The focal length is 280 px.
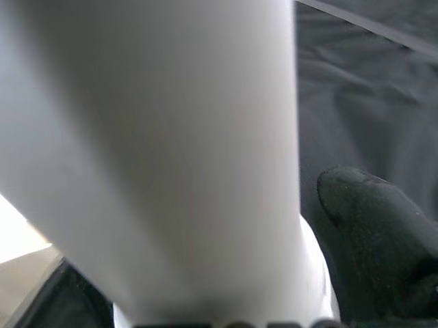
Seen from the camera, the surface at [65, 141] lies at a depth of 65 millimeters.
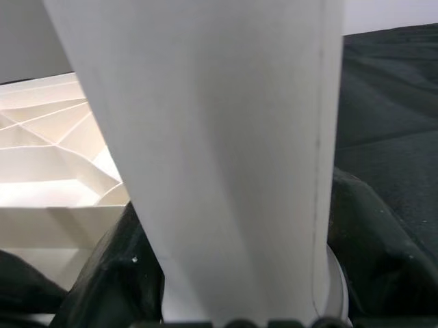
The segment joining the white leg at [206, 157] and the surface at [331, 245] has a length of 38 millimeters.
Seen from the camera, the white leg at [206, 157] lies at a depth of 56 millimeters.
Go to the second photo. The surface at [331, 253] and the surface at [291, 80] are 43 millimeters apart.
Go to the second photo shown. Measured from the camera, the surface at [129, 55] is 48 millimeters away.
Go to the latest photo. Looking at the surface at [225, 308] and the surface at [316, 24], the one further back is the surface at [225, 308].
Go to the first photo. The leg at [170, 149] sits 62 millimeters from the camera.
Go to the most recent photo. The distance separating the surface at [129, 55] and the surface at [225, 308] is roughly 56 millimeters.
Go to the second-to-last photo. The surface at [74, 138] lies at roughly 65 millimeters from the camera.
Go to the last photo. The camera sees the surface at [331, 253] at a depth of 66 millimeters.
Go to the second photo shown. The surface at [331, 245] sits 67 millimeters from the camera.
